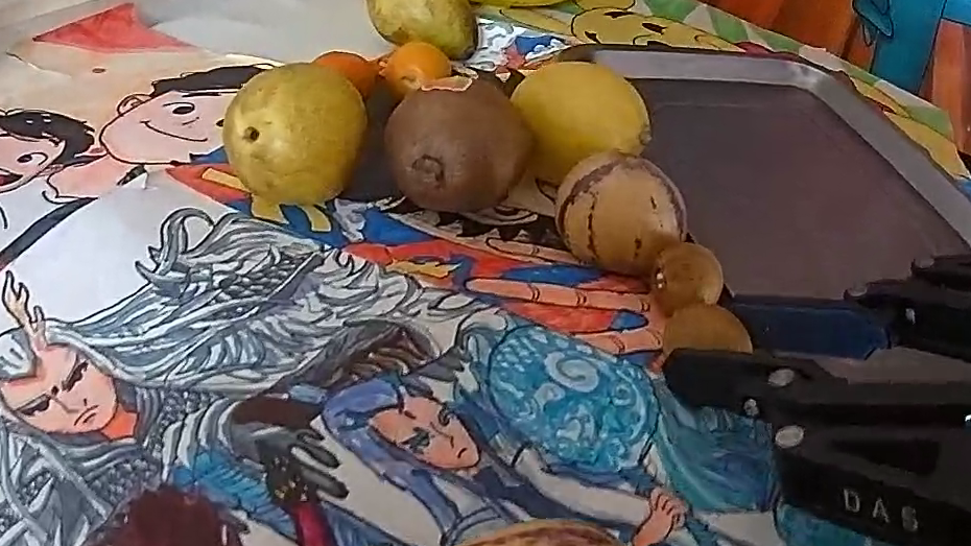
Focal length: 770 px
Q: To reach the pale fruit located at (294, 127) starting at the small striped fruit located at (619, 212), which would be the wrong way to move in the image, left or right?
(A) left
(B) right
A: B
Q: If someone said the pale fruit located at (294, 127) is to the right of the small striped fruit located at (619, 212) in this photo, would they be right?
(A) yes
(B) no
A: B
